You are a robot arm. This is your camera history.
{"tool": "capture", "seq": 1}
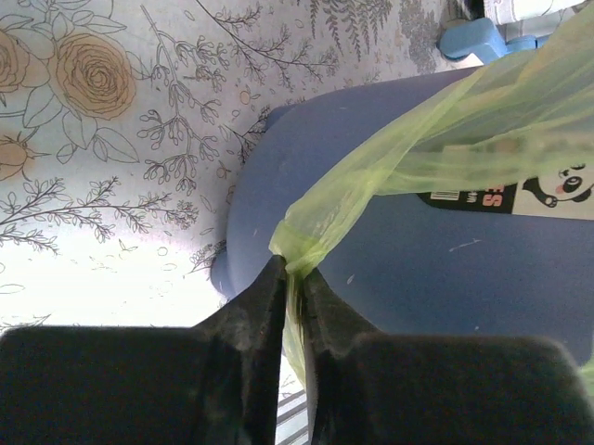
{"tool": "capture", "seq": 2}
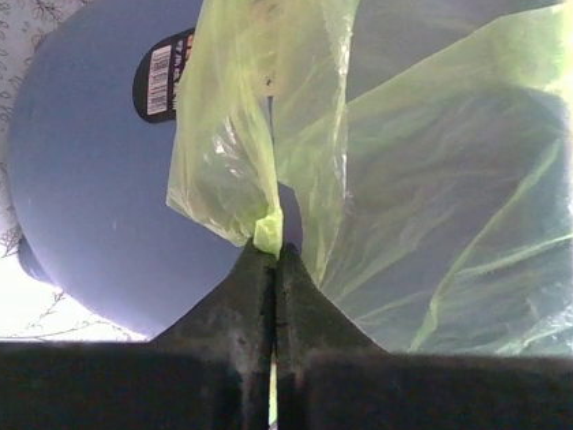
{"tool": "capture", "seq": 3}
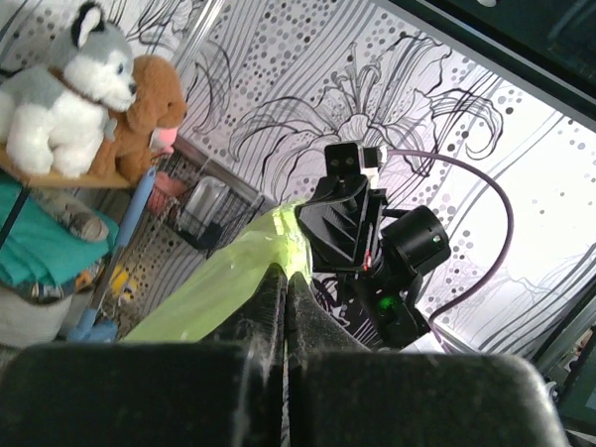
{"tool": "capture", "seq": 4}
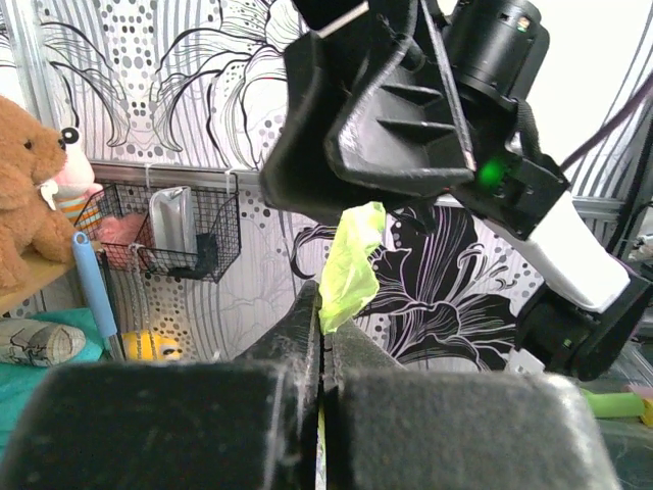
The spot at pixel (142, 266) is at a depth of 661 millimeters.
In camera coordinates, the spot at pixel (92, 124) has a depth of 741 millimeters.
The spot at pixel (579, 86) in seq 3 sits 3176 millimeters from the camera.
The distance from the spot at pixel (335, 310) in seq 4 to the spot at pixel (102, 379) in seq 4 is 77 millimeters.
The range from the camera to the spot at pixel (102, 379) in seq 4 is 33 millimeters.
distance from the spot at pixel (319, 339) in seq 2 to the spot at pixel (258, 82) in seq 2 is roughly 71 millimeters
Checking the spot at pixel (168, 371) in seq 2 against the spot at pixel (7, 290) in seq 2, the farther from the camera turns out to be the spot at pixel (7, 290) in seq 2.
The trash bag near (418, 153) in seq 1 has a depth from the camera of 134 millimeters.
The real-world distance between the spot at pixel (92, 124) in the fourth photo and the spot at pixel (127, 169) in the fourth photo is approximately 108 millimeters.
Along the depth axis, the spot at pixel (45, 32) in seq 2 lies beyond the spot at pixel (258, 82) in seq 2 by 171 millimeters.
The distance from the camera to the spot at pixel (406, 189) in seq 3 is 849 millimeters.
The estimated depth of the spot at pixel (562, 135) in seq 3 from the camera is 771 millimeters.
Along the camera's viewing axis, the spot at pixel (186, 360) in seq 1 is 33 millimeters out.
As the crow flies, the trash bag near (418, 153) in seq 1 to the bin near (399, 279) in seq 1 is 47 millimeters.
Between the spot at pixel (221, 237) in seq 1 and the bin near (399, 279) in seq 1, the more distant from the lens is the spot at pixel (221, 237) in seq 1.
